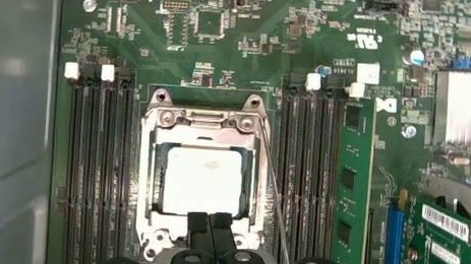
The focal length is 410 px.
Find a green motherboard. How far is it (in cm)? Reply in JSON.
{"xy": [342, 45], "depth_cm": 23.9}
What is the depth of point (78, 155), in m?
0.239
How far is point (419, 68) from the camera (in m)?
0.234
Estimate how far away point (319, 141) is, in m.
0.235
